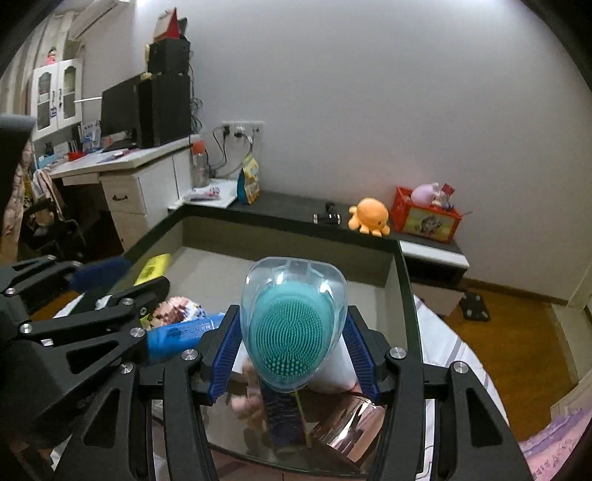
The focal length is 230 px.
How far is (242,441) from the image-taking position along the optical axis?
0.378ft

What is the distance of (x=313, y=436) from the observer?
9.9 centimetres

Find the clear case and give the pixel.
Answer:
(296, 296)

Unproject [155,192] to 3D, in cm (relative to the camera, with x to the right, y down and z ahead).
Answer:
(-60.5, -27.0, 86.0)

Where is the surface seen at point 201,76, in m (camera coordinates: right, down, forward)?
(-0.489, -0.964, 0.885)

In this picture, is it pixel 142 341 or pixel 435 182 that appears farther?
pixel 435 182

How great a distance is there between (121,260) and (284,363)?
5.70 inches

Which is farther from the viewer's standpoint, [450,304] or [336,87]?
[450,304]

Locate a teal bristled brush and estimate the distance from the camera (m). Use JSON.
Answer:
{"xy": [287, 335], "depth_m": 0.090}

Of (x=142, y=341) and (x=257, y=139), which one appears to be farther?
(x=257, y=139)

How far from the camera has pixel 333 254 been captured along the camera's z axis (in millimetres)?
260

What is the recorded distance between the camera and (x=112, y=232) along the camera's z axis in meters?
1.529

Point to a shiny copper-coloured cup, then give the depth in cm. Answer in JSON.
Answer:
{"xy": [348, 426], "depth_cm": 10.2}

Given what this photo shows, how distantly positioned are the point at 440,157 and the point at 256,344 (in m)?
1.235

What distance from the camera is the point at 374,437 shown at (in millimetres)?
94

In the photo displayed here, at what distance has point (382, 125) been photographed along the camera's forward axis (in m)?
0.898

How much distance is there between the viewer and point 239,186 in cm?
104.0

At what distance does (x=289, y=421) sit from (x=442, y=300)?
3.614 feet

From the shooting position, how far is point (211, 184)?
116.5 cm

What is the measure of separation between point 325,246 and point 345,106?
94.8cm
